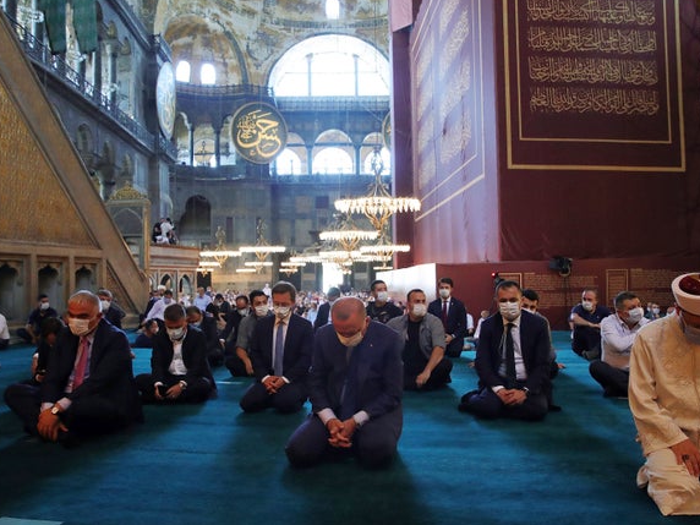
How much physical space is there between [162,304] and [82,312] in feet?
17.0

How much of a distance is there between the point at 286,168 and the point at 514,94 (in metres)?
18.4

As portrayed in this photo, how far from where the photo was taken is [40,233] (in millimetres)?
8922

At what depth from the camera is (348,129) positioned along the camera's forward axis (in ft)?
81.2

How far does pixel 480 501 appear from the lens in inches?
87.4

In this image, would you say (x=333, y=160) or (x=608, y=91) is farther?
(x=333, y=160)

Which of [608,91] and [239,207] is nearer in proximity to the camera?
[608,91]

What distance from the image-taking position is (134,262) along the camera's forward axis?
10581mm

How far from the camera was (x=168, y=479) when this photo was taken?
254 centimetres

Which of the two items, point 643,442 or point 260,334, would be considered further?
point 260,334

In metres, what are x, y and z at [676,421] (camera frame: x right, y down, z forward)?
(1.08, 0.52, 2.15)

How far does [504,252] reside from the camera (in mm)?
8538

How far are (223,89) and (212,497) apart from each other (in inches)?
889

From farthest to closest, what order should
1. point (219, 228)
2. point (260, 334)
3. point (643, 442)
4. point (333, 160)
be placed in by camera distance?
point (333, 160)
point (219, 228)
point (260, 334)
point (643, 442)

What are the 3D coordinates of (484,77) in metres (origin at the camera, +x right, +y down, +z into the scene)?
(1.83, -2.53, 8.97)

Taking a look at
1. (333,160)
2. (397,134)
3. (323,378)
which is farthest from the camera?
(333,160)

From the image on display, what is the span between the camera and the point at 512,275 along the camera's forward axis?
8.34 meters

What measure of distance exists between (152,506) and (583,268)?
7.28 metres

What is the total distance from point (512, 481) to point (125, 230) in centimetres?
1098

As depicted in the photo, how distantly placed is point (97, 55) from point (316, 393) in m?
15.3

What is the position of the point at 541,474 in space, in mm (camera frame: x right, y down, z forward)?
(735, 812, 2517)

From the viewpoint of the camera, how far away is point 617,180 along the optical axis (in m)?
8.82

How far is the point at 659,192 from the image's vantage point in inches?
351
